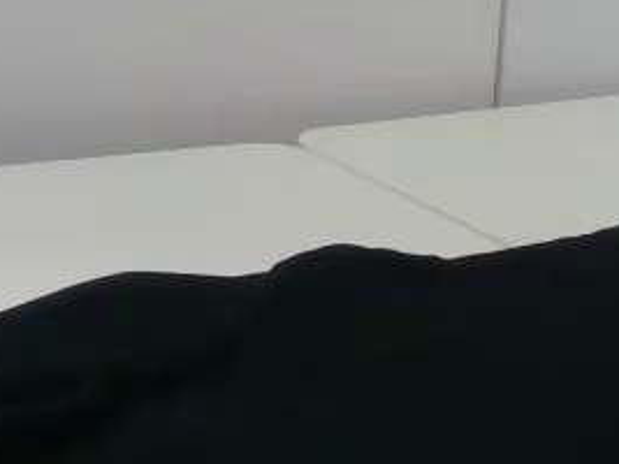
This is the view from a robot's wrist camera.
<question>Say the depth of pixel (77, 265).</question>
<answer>0.613 meters.</answer>
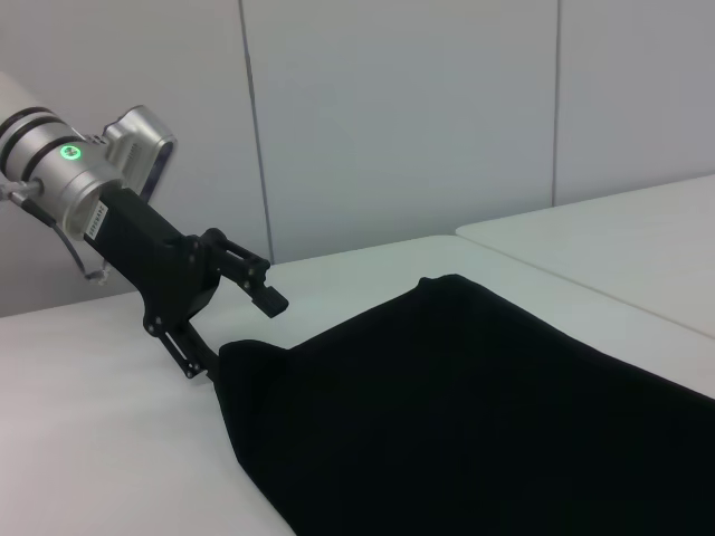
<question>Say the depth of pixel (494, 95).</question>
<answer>0.864 meters.</answer>
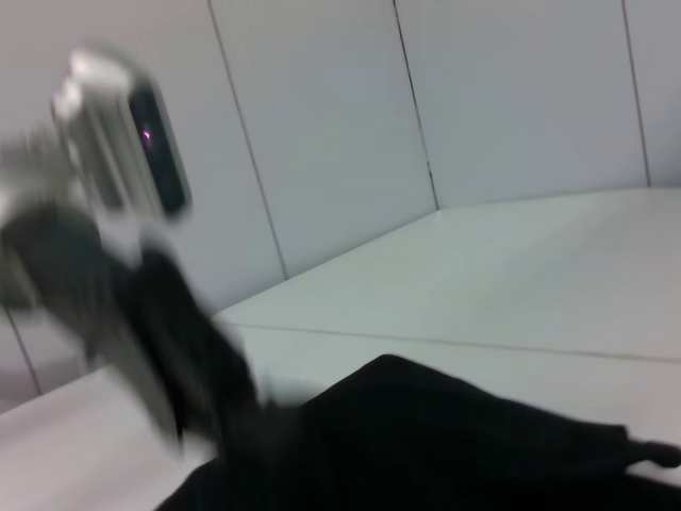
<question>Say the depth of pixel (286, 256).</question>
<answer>1.057 meters.</answer>
